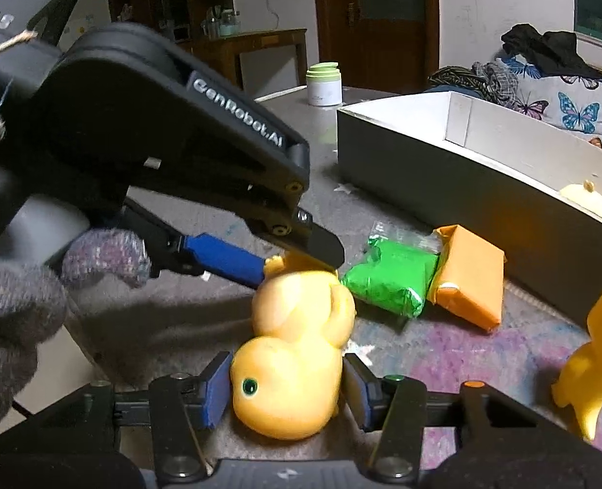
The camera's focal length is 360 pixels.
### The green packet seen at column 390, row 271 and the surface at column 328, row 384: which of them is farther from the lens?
green packet seen at column 390, row 271

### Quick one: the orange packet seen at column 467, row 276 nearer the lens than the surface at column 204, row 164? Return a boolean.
false

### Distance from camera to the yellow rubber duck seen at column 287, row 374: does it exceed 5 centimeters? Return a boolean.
true

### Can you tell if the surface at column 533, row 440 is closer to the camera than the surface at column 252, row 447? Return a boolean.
true

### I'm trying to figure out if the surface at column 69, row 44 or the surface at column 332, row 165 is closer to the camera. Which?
surface at column 332, row 165

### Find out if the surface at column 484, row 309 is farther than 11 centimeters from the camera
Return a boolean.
true

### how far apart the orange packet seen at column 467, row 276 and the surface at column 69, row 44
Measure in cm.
486.3

